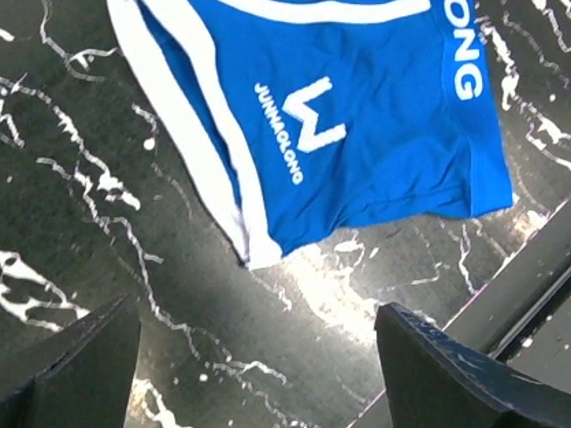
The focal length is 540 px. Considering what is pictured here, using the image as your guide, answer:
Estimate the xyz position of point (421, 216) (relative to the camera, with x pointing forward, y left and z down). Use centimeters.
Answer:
(32.1, -8.0, 0.2)

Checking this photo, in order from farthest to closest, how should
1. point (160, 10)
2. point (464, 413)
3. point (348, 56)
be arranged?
point (348, 56)
point (160, 10)
point (464, 413)

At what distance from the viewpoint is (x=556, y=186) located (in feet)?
1.111

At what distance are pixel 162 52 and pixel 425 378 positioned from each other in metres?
0.242

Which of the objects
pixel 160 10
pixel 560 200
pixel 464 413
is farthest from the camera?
pixel 560 200

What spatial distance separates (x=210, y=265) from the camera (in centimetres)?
29.5

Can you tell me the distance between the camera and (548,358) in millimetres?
328

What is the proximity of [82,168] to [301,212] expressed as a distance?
0.121 meters

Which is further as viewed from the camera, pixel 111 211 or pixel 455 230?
pixel 455 230

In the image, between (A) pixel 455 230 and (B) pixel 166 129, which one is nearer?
(B) pixel 166 129

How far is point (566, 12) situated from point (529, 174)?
10.6cm

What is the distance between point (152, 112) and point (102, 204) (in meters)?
0.058

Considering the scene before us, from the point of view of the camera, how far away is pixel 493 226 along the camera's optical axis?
32.9 centimetres

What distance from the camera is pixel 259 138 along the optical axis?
295mm

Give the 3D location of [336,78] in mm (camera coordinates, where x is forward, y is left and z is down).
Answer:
(306, -28, -76)

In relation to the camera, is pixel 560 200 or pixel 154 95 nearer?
pixel 154 95

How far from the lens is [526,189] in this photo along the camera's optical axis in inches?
13.17

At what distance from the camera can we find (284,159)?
0.974ft

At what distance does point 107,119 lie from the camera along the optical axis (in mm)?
291

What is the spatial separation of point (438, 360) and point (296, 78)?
0.752ft

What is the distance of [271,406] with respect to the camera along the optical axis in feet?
0.973

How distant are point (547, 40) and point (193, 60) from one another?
22.1 centimetres

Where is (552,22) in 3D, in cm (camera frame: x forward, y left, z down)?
(34.5, -16.7, -12.0)
